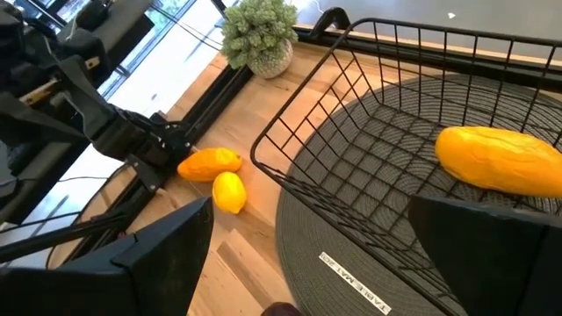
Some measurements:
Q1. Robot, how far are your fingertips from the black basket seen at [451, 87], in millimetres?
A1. around 364 millimetres

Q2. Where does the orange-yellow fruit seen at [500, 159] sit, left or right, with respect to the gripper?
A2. right

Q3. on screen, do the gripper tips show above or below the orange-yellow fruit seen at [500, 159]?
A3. below

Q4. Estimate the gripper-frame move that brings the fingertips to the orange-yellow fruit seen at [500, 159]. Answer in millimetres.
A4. right 189 millimetres / down 38 millimetres / forward 152 millimetres

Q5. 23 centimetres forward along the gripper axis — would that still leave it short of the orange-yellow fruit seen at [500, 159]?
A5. no

